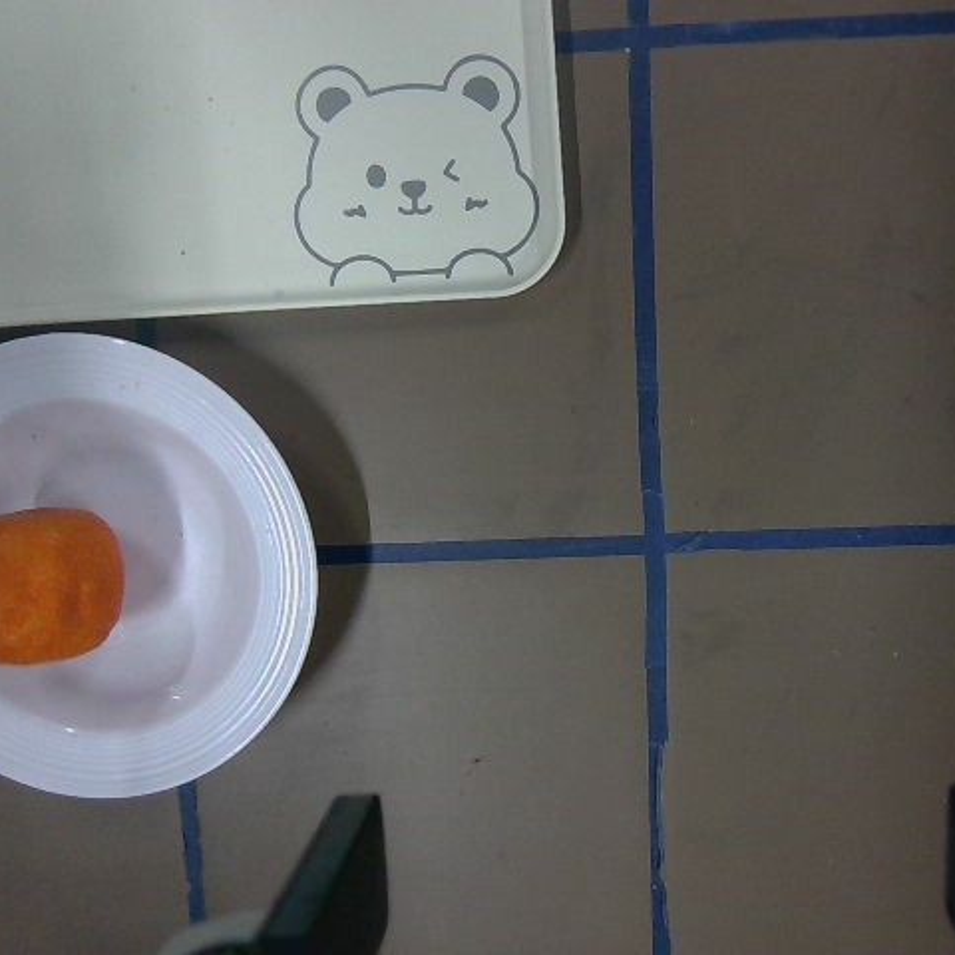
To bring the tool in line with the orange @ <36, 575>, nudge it left.
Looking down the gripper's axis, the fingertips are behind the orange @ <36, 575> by 9.3 in.
